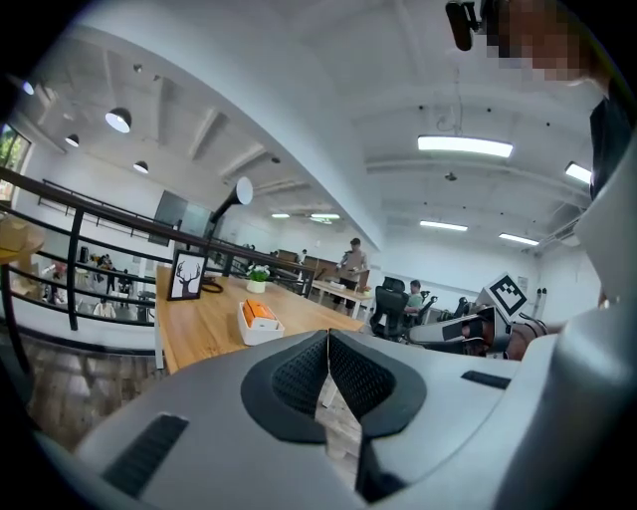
Tell me the distance between the camera and the spot at pixel (407, 227).
A: 2.73m B: 4.86m
Answer: B
What's the z-distance of the spot at pixel (459, 236) from the camera?
A: 3.94m B: 2.30m C: 1.34m D: 6.76m
Answer: A
Length of the straight line joining the spot at pixel (398, 218) and the spot at pixel (407, 227)?
A: 0.22m B: 0.10m C: 0.47m
Answer: C
How far away does the spot at pixel (402, 216) sit from the point where this was shot?
A: 2.42m B: 4.41m C: 1.33m
Answer: B
which of the spot at pixel (446, 345) and the spot at pixel (231, 179) does the camera see from farther away
A: the spot at pixel (446, 345) B: the spot at pixel (231, 179)
Answer: B
Can you tell how far the spot at pixel (268, 178) is from the camera?
A: 6.71m B: 3.14m C: 4.59m D: 2.15m
Answer: C
